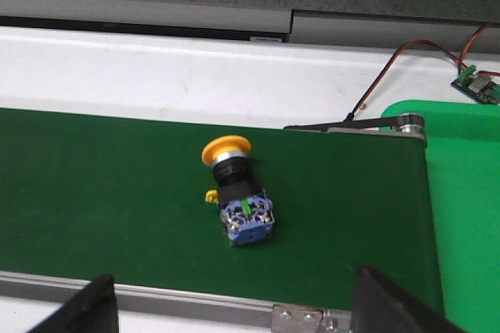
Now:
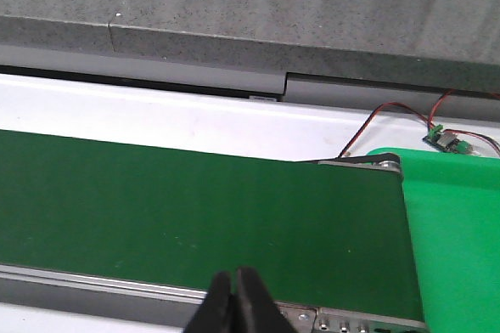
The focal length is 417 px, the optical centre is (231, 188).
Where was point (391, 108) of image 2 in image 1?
[417, 45]
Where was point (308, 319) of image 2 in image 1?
[314, 320]
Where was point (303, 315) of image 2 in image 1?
[309, 316]
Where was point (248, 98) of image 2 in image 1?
[248, 40]
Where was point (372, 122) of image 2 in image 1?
[394, 65]
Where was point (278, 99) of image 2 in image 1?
[284, 39]
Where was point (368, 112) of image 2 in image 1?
[390, 52]
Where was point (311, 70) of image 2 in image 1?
[321, 6]
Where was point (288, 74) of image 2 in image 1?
[293, 11]
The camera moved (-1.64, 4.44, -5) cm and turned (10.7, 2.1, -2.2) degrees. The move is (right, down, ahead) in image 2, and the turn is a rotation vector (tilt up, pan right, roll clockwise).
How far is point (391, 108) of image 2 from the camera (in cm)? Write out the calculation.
Match in image 1: (417, 45)
Lens distortion: small
Corrected for the turn = (417, 45) rotated by (-10.7, -2.1, 2.2) degrees = (395, 136)
Parallax in y = 136 − 108 = 28 px
Pixels from centre = 136 − 188 = -52 px
Depth = (focal length × move down − pixels from centre × move ahead) ÷ parallax = (417 × 4.44 − (-52) × (-5)) ÷ 28 = (1851.48 − 260) ÷ 28 = 1591.48 ÷ 28 = 56.8 cm
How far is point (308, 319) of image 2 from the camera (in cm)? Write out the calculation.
Match in image 1: (314, 320)
Lens distortion: small
Corrected for the turn = (314, 320) rotated by (-10.7, -2.1, 2.2) degrees = (297, 414)
Parallax in y = 414 − 319 = 95 px
Pixels from centre = 414 − 188 = 226 px
Depth = (focal length × move down − pixels from centre × move ahead) ÷ parallax = (417 × 4.44 − 226 × (-5)) ÷ 95 = (1851.48 − (-1130)) ÷ 95 = 2981.48 ÷ 95 = 31.4 cm
